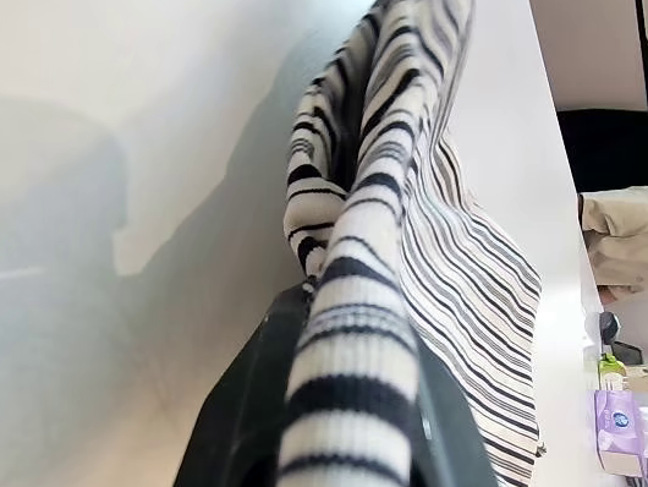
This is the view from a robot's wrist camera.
The direct distance between the surface at <444, 193> and the surface at <620, 399> works out to 70.5 cm.
The distance from the camera to the surface at <482, 390> comes out to 18.9 cm.
Checking the surface at <478, 344> against the surface at <375, 168>, the one with less depth is the surface at <375, 168>.
In this image, the depth of the surface at <23, 426> is roughly 7.7 cm.
The surface at <444, 193> is at a depth of 21.9 cm.
In the real scene, the surface at <375, 168> and the surface at <593, 419> are separated by 71.2 cm, point to point.
The surface at <620, 399> lies at roughly 63.9 cm from the camera.
